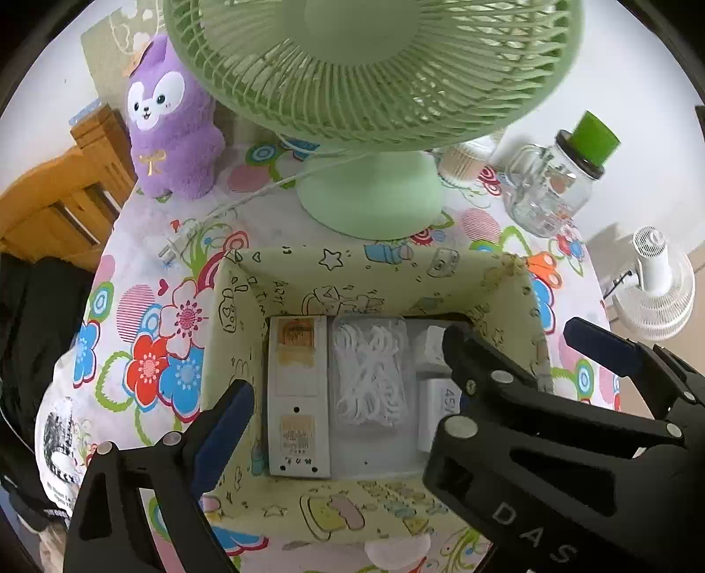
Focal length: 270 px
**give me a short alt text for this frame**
A robot gripper hovers over a patterned fabric bin on a floral tablecloth, with a fan and a plush toy behind it.

**Is the point at <299, 396> less than 30 centimetres from the camera? Return a boolean.**
true

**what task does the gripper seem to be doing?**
picking or placing items in a bin

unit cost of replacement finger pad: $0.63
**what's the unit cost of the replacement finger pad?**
$0.63

**How long would a straight line from the point at <200, 129> to the point at <299, 396> be?**
I'd say 29 centimetres.

**Tell me the distance from the viewpoint to the point at <317, 173>.**
Somewhere near 27 centimetres.

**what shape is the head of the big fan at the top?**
It's round, with a slatted grille.

